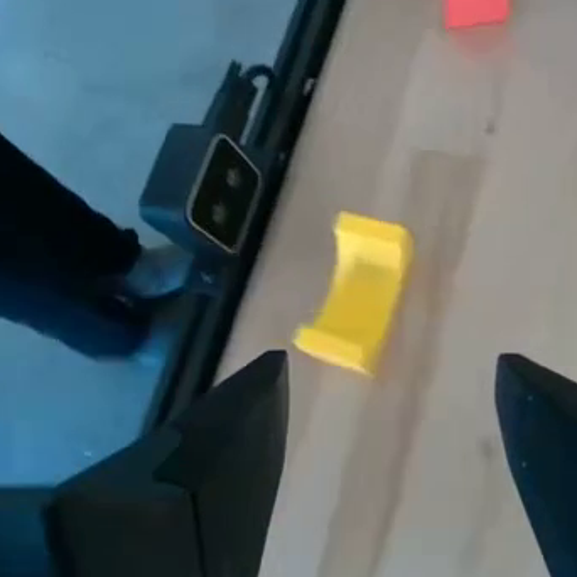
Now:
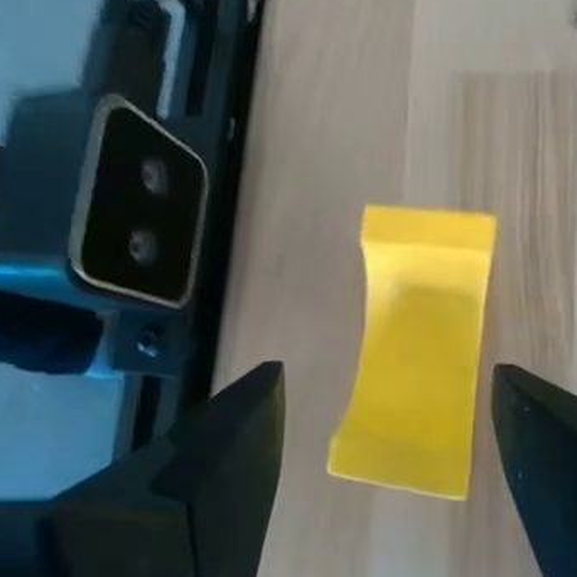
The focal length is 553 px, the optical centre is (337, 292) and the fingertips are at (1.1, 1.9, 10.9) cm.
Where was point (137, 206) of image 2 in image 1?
[220, 192]
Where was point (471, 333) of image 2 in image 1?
[390, 291]
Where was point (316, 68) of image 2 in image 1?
[337, 131]
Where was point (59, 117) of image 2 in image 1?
[192, 140]
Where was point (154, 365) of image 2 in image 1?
[208, 287]
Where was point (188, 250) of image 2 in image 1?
[242, 221]
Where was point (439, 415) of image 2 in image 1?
[366, 330]
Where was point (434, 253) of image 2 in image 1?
[375, 243]
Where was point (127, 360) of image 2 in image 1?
[193, 283]
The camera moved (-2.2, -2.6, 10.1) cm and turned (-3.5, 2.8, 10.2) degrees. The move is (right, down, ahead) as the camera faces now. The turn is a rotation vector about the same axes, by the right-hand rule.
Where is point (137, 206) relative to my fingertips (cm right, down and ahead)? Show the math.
Same point in image 1: (220, 192)
Lens distortion: small
Without the rotation = (220, 192) rotated by (3.5, -2.8, -10.2) degrees = (171, 181)
Disparity in x = 171 - 137 = 34 px
Pixels from centre = 171 - 337 = -166 px
Depth = (focal length × move right - pixels from centre × move ahead) / disparity = (553 × (-2.2) - (-166) × 10.1) / 34 = (-1216.6 - (-1676.6)) / 34 = 460 / 34 = 13.5 cm
Right of the camera = (x - centre x) × depth / focal length = (137 - 337) × 13.5 / 553 = -4.9 cm
Down from the camera = (y - centre y) × depth / focal length = (206 - 292) × 13.5 / 553 = -2.1 cm
From the fingertips = (right, down, depth) - fingertips = (-4.9, -2.1, 13.5) - (1.1, 1.9, 10.9) = (-6.0, -4.0, 2.6) cm
Between the fingers? no
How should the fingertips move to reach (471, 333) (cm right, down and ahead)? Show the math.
Same point in image 1: (390, 291)
Lens distortion: small
Without the rotation = (390, 291) rotated by (3.5, -2.8, -10.2) degrees = (359, 250)
Disparity in x = 359 - 471 = -112 px
Pixels from centre = 359 - 337 = 22 px
Depth = (focal length × move right - pixels from centre × move ahead) / disparity = (553 × (-2.2) - 22 × 10.1) / (-112) = (-1216.6 - 222.2) / (-112) = -1438.8 / (-112) = 12.8 cm
Right of the camera = (x - centre x) × depth / focal length = (471 - 337) × 12.8 / 553 = 3.1 cm
Down from the camera = (y - centre y) × depth / focal length = (333 - 292) × 12.8 / 553 = 0.9 cm
From the fingertips = (right, down, depth) - fingertips = (3.1, 0.9, 12.8) - (1.1, 1.9, 10.9) = (2.0, -1.0, 1.9) cm
Between the fingers? no
